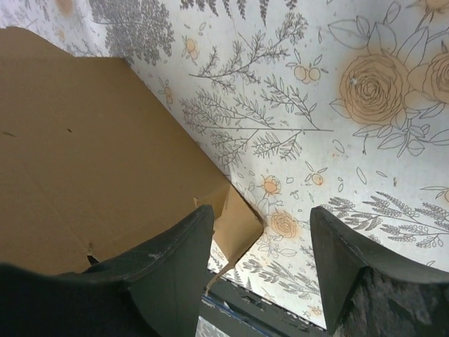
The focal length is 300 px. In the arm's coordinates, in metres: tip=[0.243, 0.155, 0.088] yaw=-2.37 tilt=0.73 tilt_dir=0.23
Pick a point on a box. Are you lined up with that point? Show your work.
Box: at (90, 172)
Spot straight below the gripper: (337, 149)
Error right in the image ≈ -0.133 m
Error up in the image ≈ -0.015 m
Image right, in the arm's axes = (cos(yaw), sin(yaw)) = (cos(-2.37), sin(-2.37)) = (-0.717, -0.697)
Image up, in the arm's axes = (-sin(yaw), cos(yaw)) = (0.697, -0.717)
Move = error right × image right + error up × image up = -0.133 × (-0.717, -0.697) + (-0.015) × (0.697, -0.717) = (0.085, 0.103) m
Goal = tip + move = (0.243, 0.155) + (0.085, 0.103) = (0.328, 0.258) m
Length of the move = √(0.085² + 0.103²) = 0.134 m
Lined up (within 0.02 m)? 0.134 ≥ 0.02, so no
